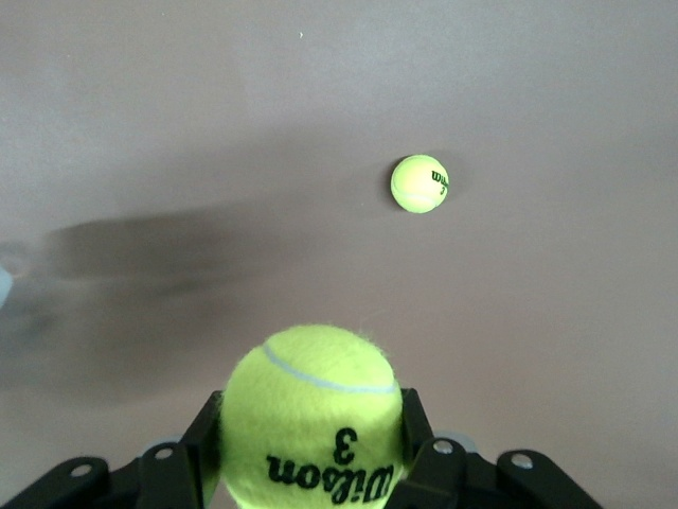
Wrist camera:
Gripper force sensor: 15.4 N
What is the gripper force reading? 15.4 N
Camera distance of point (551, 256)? Roughly 22 inches.
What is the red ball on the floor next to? The ball on the floor is yellow-green, not red, and nothing is right beside it.
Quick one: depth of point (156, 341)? Roughly 23 inches.
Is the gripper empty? No, it's holding a tennis ball.
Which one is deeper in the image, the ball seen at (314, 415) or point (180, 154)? Point (180, 154) lies farther out.
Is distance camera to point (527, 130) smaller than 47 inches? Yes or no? yes
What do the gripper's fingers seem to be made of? Black plastic, with metal fasteners
